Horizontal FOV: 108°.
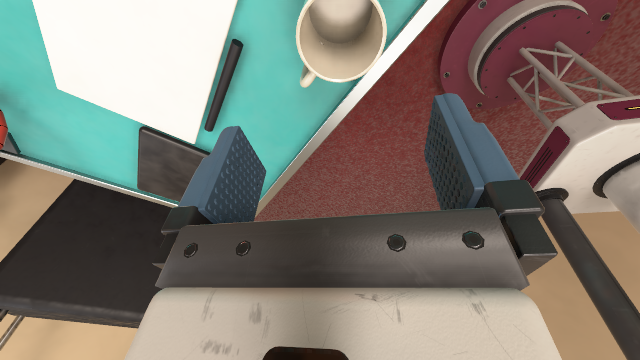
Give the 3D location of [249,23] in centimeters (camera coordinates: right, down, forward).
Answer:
(-9.2, -20.5, 31.0)

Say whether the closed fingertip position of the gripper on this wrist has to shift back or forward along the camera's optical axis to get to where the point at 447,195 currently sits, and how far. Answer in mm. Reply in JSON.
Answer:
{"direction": "back", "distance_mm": 30}

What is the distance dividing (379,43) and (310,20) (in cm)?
11.1

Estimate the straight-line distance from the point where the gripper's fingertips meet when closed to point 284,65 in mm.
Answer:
274

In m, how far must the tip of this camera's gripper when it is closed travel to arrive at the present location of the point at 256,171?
0.049

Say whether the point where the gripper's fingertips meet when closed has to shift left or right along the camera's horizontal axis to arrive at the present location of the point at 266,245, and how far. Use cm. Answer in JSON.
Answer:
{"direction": "left", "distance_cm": 2.4}

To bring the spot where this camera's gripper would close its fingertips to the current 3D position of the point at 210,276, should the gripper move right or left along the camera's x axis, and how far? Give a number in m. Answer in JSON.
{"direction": "left", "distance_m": 0.039}

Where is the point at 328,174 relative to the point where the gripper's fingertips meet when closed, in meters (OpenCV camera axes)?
(0.052, -0.017, 1.543)

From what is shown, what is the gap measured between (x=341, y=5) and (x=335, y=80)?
101mm

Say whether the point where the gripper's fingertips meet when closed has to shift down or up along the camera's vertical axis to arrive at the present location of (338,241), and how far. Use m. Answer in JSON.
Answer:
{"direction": "down", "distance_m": 0.039}

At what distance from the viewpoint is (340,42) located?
12.47 inches

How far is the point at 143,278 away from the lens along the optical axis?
1169mm

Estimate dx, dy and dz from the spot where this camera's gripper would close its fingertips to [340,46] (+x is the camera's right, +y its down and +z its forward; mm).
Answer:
(19, -154, 183)

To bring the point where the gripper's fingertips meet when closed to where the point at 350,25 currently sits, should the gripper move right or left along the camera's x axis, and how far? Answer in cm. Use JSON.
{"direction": "right", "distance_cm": 3.1}

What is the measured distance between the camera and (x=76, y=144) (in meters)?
0.510

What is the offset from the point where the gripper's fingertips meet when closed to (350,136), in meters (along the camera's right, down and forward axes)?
(0.171, -0.233, 1.259)

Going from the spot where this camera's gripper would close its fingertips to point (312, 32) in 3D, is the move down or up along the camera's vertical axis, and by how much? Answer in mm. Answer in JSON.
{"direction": "up", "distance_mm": 162}

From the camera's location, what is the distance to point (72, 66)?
364 millimetres

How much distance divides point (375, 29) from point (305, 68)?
0.314 feet

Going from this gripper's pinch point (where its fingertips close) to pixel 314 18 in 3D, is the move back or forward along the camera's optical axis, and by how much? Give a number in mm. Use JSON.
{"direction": "forward", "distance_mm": 167}
